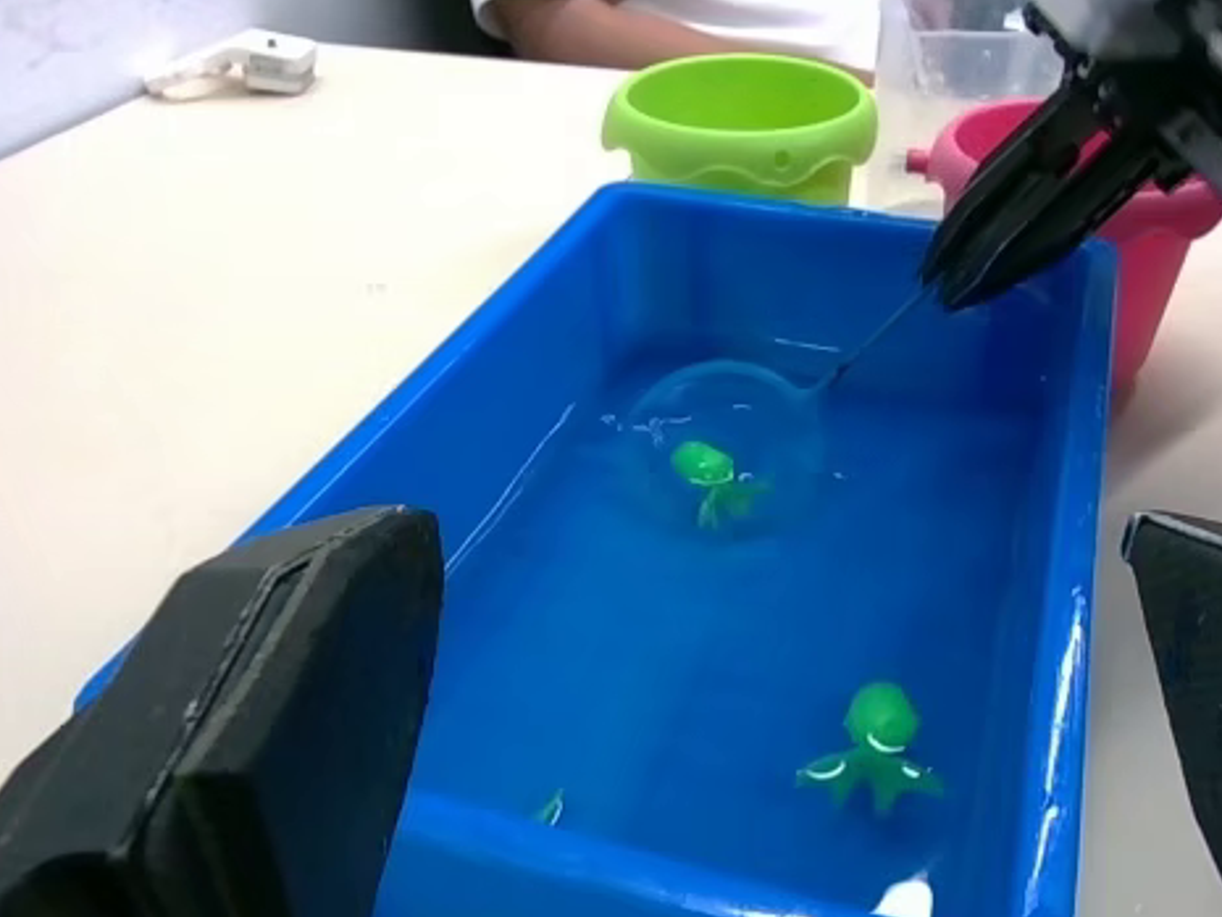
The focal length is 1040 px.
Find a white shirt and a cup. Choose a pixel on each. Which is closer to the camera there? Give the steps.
White shirt: at (776, 9), depth ≈ 88.0 cm
Cup: at (789, 101), depth ≈ 45.4 cm
Comparison: 45.4 < 88.0
Closer: cup
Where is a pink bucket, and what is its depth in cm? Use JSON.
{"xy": [1157, 264], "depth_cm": 33.2}
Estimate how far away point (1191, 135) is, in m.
0.25
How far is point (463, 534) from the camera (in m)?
0.31
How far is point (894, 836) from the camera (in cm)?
23.6
